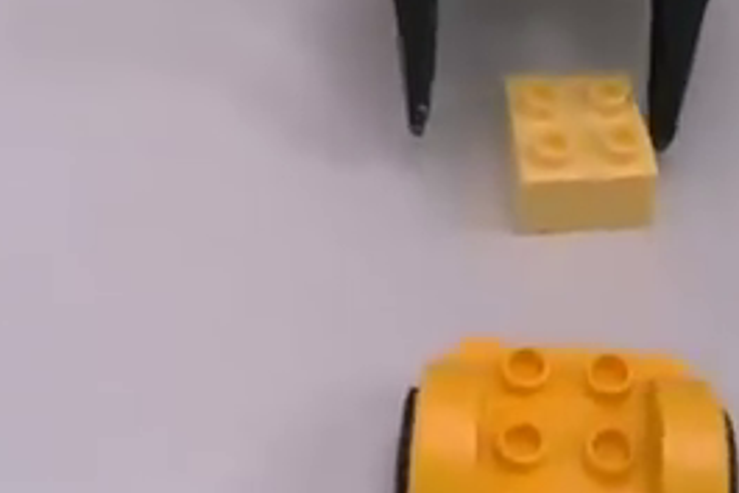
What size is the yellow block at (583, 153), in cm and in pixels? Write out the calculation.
True span ~ 3.9 cm
Opposite edges: (579, 78), (588, 228)
Span in pixels = sqrt((588 - 579)**2 + (228 - 78)**2) = 150 px
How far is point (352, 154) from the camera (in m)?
0.285
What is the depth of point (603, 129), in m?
0.261
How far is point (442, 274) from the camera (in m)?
0.257
